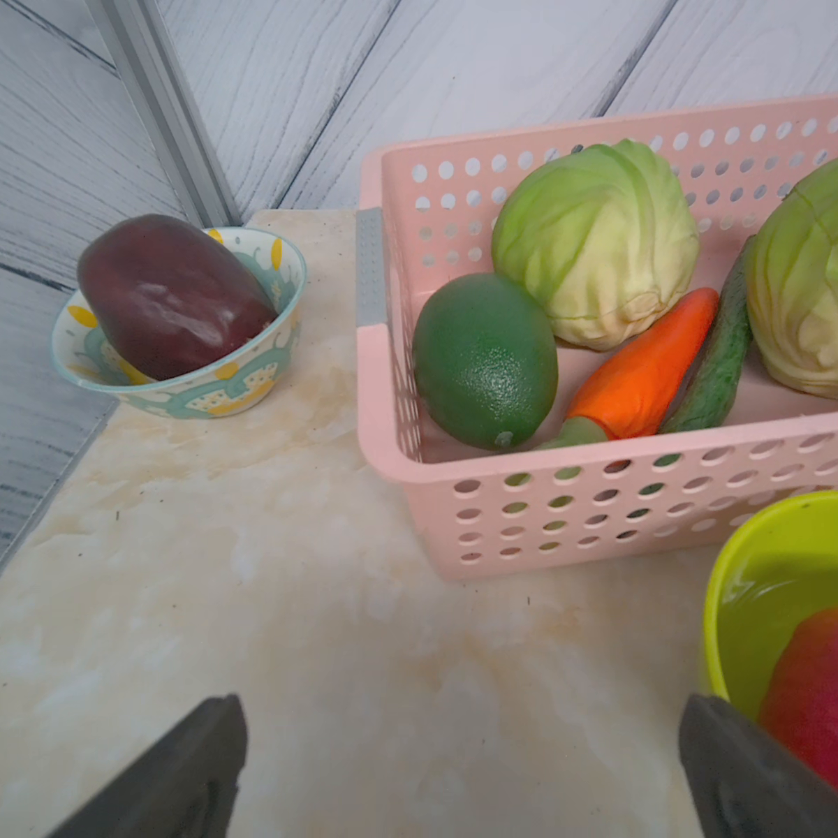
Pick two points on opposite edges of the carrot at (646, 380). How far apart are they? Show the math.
True size ≈ 3.2 cm
Edge pixels: (611, 357), (673, 399)
Size in the image = sqrt((673 - 611)^2 + (399 - 357)^2) = 75 px
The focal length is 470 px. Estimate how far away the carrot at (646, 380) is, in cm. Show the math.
Depth = focal length * true size / size in the image = 470 * 3.2 / 75 = 20.1 cm
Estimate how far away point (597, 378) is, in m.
0.213
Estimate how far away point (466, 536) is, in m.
0.148
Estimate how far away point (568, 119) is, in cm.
34.1
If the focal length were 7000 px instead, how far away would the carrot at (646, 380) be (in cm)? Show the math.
Depth = focal length * true size / size in the image = 7000 * 3.2 / 75 = 298.7 cm
